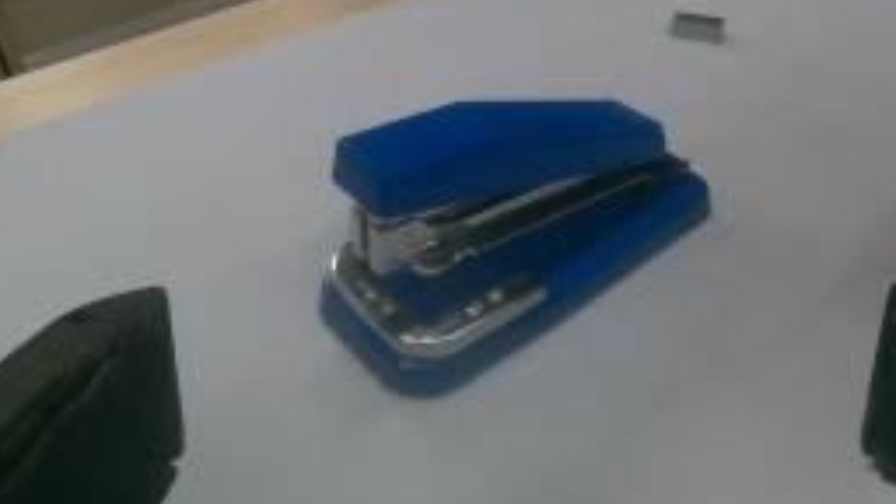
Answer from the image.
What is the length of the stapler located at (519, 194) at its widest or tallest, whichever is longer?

11.5 cm

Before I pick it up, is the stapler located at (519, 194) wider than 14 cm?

no

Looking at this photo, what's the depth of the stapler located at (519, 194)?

22.0 cm

